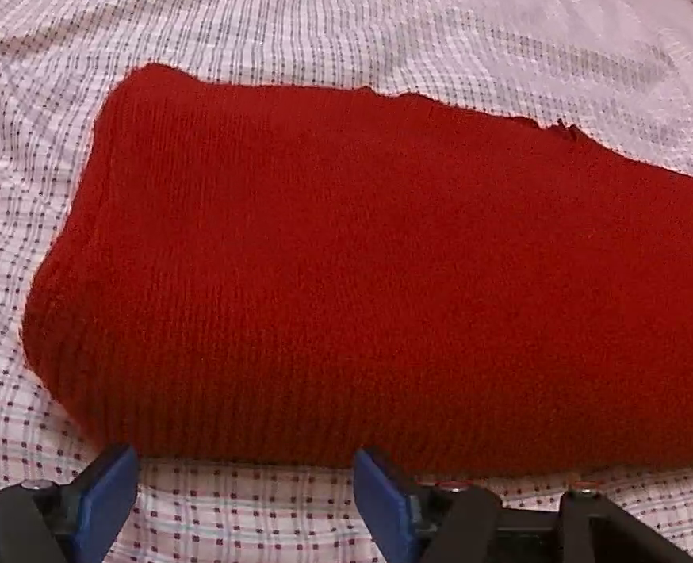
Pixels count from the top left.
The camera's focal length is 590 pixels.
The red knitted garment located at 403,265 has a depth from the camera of 22 centimeters.
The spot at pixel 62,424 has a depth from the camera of 17 centimeters.
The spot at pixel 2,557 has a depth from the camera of 7 centimeters.
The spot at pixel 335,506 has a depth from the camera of 18 centimeters.
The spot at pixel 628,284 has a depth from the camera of 25 centimeters.
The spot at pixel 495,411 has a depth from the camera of 19 centimeters.
